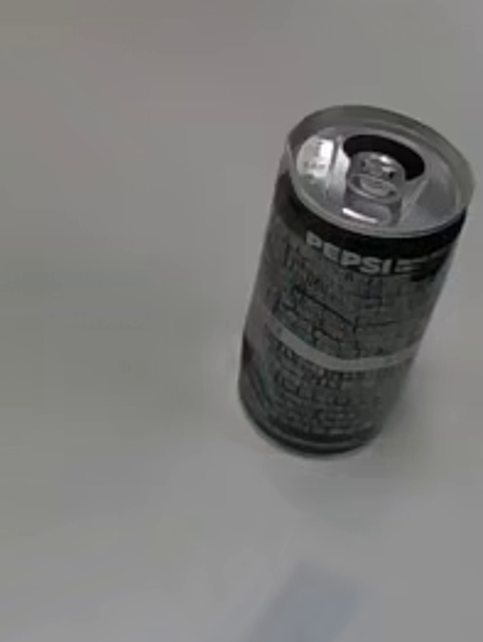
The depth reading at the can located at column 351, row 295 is 257 millimeters.
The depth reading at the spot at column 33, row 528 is 291 millimeters.
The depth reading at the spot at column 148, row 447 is 313 millimeters.
